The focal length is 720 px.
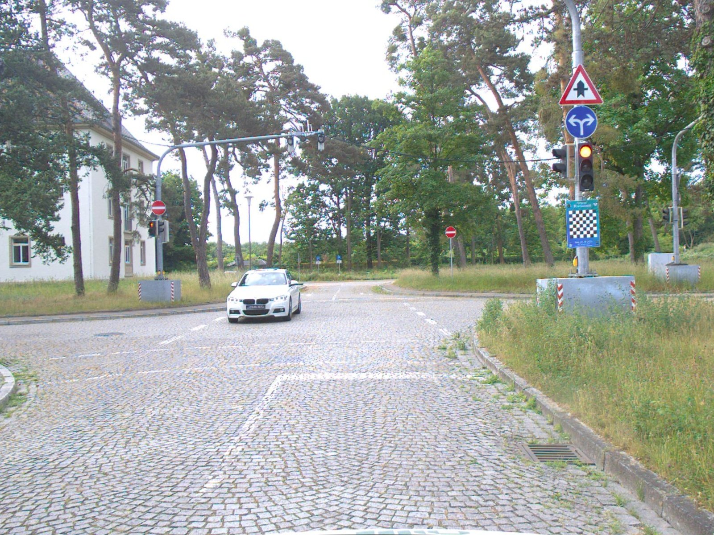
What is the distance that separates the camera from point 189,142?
105 ft

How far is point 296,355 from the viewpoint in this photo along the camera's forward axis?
41.3 feet

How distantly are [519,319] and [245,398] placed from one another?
5004mm

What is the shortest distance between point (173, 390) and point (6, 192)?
19194mm

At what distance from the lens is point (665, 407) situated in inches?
232

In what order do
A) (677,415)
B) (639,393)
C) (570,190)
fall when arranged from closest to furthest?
(677,415) → (639,393) → (570,190)

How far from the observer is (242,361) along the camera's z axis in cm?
1209

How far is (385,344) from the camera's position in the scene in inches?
550

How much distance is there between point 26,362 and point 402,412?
9914 mm

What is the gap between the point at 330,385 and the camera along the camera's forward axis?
9.33 m

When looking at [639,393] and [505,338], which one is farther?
[505,338]

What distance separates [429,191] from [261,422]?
3389cm

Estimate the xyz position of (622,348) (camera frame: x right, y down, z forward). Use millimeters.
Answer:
(3274, 951, 8812)

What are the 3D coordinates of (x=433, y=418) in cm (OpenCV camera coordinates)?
(78, 147, 734)

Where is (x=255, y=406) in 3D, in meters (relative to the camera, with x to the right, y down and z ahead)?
(-1.13, 1.47, 8.03)

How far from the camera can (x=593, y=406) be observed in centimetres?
706

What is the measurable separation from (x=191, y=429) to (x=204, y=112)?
93.4 ft

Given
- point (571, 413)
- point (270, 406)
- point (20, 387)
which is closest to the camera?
point (571, 413)

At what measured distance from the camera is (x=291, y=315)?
21.0 m

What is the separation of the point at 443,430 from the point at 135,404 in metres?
4.03

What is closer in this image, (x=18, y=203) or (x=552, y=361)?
(x=552, y=361)

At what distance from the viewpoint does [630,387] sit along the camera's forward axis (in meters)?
7.01

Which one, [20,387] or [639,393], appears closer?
[639,393]
